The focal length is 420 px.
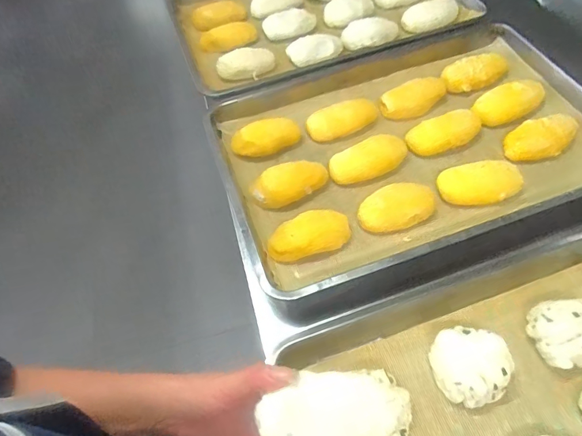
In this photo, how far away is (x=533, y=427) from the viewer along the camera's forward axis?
0.466 m

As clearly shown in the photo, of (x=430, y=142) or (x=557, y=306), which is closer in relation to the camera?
(x=557, y=306)

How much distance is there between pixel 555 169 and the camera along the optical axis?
678mm

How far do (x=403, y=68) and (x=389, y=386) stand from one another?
0.616 m

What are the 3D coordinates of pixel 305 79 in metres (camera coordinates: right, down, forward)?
(0.029, -0.261, 0.799)

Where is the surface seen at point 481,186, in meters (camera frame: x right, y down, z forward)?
(0.282, -0.046, 0.625)

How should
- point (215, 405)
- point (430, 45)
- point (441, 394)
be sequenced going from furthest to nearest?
point (430, 45), point (441, 394), point (215, 405)

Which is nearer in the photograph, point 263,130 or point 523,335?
point 523,335

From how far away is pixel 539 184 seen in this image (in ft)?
2.164

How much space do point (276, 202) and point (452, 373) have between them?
13.57 inches

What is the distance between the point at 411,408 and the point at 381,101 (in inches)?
20.52

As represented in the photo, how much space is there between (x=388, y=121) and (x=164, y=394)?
0.592m

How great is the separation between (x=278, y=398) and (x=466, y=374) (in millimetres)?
252

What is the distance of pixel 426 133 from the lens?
70.5cm

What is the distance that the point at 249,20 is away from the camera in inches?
38.81

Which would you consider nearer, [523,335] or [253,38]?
[523,335]

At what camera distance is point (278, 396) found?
320 mm

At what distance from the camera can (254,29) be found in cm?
97.9

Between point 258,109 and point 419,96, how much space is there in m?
0.302

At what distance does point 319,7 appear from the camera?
3.322 ft

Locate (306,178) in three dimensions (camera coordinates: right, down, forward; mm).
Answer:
(25, -61, 660)

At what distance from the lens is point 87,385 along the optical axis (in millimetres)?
359

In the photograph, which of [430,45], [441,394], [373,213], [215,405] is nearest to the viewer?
[215,405]
